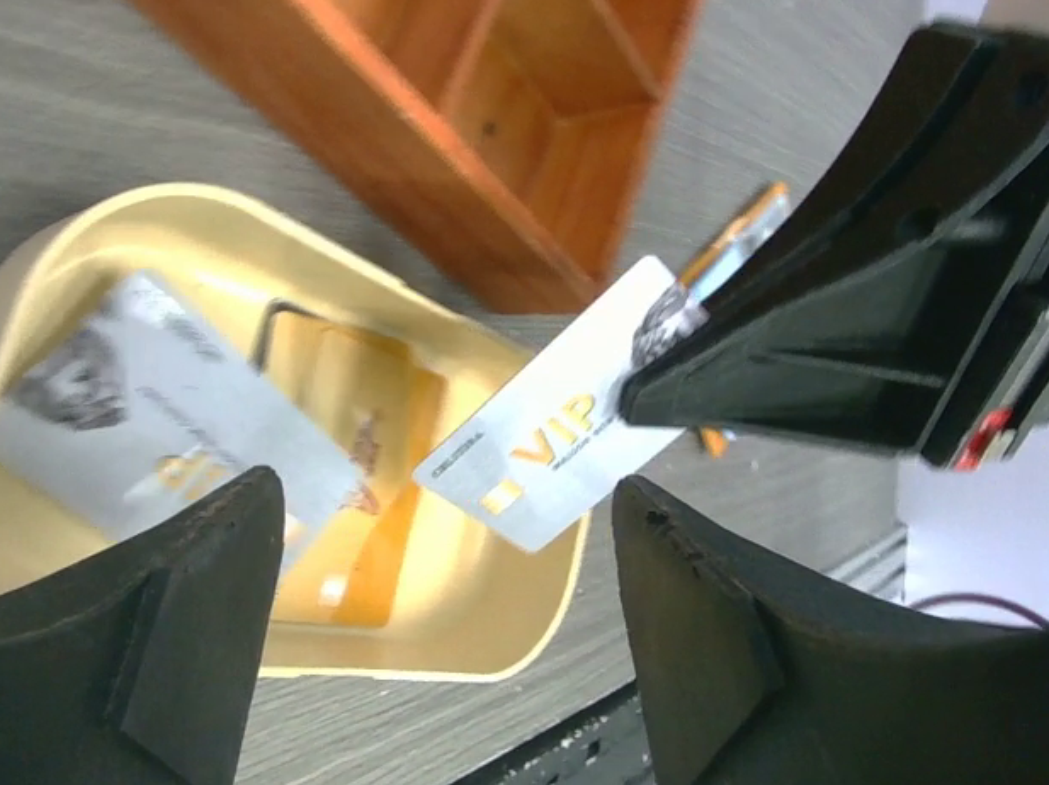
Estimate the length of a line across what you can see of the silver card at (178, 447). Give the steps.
Physical size ≈ 5.5 cm
Opposite edges: (102, 528), (254, 368)
Size in pixels = √((254 − 102)² + (528 − 368)²) = 221 px
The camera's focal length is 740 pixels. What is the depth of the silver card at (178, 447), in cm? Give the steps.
Depth = focal length × physical size ÷ size in pixels = 740 × 5.5 ÷ 221 = 18.4 cm
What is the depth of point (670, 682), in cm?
10.6
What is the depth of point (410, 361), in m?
0.240
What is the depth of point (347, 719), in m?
0.241
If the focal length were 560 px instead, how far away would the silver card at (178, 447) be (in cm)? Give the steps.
Depth = focal length × physical size ÷ size in pixels = 560 × 5.5 ÷ 221 = 13.9 cm
